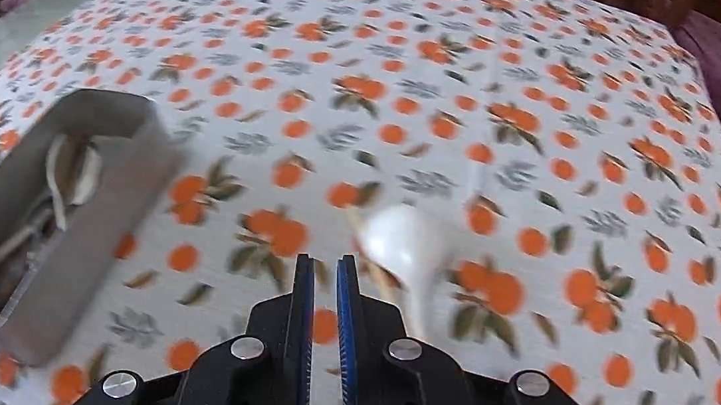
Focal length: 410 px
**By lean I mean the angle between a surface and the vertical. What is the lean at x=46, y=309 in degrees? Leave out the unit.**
1

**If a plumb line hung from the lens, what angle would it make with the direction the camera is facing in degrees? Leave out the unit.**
38

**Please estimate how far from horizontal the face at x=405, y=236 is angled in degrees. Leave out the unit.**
12

